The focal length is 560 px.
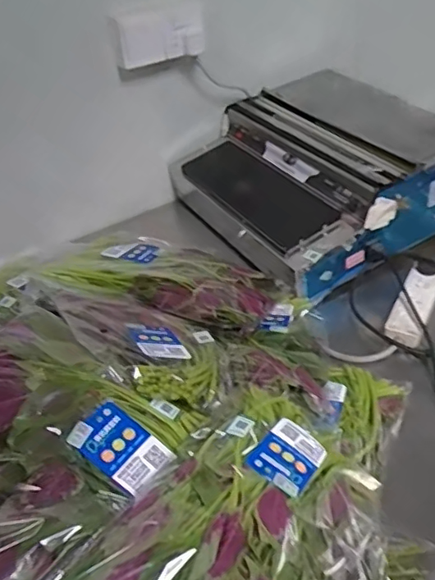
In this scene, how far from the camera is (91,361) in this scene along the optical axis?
612mm

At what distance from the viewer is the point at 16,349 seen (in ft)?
1.988

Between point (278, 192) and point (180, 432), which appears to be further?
point (278, 192)

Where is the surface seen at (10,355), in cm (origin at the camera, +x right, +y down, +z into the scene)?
(-22.0, 7.0, 60.3)

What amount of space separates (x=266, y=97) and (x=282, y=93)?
1.46 inches

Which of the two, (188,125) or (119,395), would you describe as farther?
(188,125)

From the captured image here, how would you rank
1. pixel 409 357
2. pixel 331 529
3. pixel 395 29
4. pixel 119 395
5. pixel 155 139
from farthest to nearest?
pixel 395 29, pixel 155 139, pixel 409 357, pixel 119 395, pixel 331 529

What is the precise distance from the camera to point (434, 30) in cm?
151.0

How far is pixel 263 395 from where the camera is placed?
0.648 meters

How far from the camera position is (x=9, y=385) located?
0.581 meters

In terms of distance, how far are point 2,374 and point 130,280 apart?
11.95 inches

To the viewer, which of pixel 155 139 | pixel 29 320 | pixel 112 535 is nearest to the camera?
pixel 112 535

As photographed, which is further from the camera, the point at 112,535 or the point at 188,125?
the point at 188,125

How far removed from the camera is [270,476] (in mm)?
521

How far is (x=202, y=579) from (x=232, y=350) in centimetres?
34.4

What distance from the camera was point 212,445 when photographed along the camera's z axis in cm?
56.1

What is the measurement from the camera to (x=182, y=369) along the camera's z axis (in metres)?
0.639

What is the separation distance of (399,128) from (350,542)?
83.2 centimetres

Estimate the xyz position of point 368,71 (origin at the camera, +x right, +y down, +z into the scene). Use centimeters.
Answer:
(39.7, -57.1, 147.5)

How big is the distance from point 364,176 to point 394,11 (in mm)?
719

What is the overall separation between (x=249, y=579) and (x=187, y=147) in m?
0.969

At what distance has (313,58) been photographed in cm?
135.6

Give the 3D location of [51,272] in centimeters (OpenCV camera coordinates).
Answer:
(-26.4, -2.7, 90.5)
